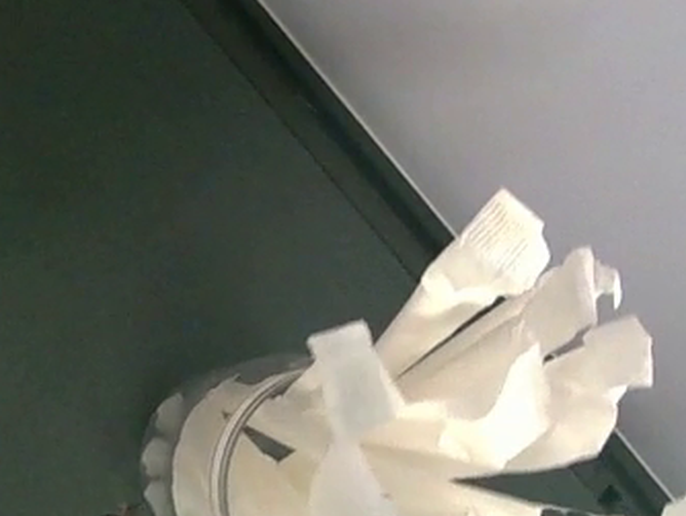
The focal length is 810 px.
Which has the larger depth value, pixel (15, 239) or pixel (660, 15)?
Pixel (15, 239).
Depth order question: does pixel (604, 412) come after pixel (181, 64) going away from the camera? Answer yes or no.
No.
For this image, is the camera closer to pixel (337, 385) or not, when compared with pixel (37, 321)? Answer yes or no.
Yes.
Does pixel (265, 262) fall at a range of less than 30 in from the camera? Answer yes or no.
Yes.
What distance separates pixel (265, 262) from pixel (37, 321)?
Around 3.8 in.
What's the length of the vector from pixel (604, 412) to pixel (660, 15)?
Around 6.5 in.
